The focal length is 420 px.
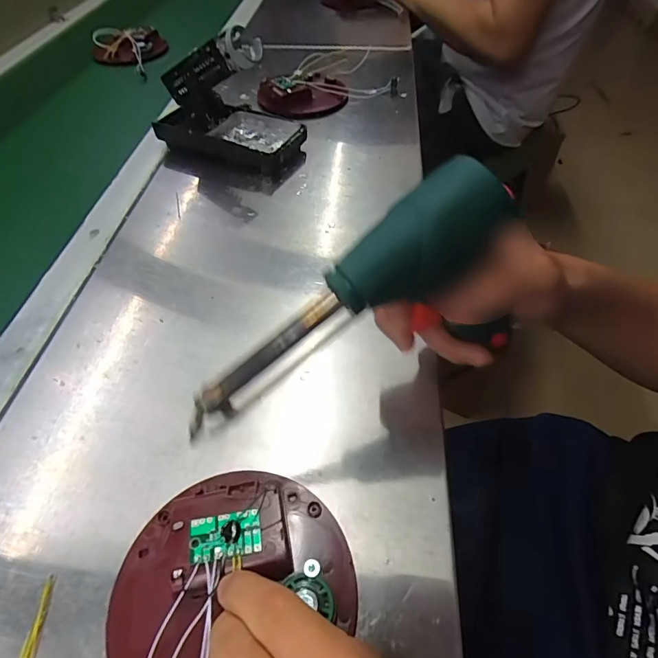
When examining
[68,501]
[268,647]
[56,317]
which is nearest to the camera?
[268,647]

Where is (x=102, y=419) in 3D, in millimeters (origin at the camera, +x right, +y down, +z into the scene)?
(-152, 60, 281)

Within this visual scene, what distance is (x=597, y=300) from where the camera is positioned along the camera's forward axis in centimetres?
28.5

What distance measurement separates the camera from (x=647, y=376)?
1.168 ft

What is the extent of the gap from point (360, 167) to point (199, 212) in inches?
7.42

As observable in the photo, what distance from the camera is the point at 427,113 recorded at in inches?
35.48

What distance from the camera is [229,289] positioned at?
0.357 meters

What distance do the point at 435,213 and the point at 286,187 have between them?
30.7 centimetres

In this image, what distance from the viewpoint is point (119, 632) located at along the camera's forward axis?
20.5 centimetres

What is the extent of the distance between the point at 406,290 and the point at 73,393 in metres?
0.244

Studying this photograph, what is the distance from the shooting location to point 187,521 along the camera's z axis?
0.718 ft

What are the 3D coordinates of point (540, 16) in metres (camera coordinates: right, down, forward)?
(0.366, -0.539, 0.725)

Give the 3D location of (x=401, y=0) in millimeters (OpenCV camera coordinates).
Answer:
(144, -653, 833)

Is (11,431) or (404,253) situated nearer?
(404,253)

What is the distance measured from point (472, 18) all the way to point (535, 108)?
0.787 ft

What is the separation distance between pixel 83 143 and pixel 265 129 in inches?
18.90

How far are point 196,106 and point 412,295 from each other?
1.380 ft

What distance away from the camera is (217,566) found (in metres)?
0.204

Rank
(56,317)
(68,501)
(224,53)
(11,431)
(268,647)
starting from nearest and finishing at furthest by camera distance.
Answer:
(268,647) → (68,501) → (11,431) → (56,317) → (224,53)

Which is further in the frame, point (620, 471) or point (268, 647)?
point (620, 471)

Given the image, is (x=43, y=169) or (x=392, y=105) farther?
(x=43, y=169)

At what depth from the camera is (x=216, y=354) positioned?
31.4 centimetres

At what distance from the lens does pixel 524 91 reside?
0.842 m
